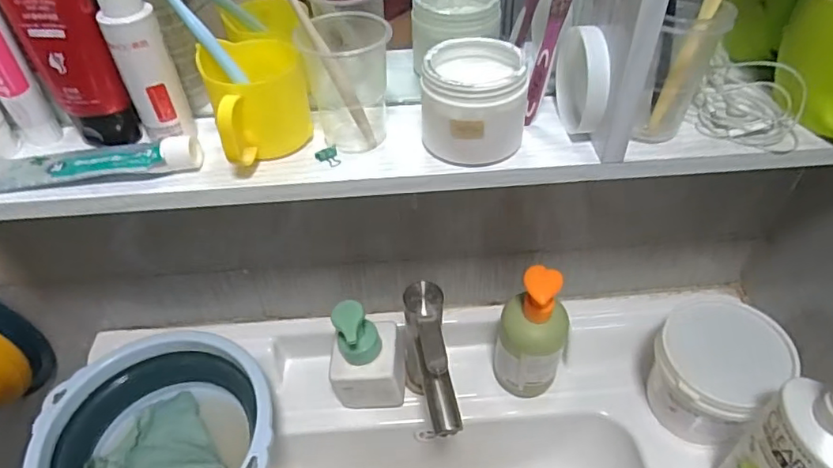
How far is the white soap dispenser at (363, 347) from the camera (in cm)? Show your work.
Edges: (356, 300), (356, 408)
Actual size ≈ 12.2 cm
Size in the image = 408 - 300 = 108 px
Focal length ≈ 550 px
Depth = focal length · actual size / size in the image = 550 · 12.2 / 108 = 62.1 cm
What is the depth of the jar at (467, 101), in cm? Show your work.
Edges: (473, 37), (473, 165)
Actual size ≈ 9.7 cm
Size in the image = 165 - 37 = 128 px
Depth = focal length · actual size / size in the image = 550 · 9.7 / 128 = 41.7 cm
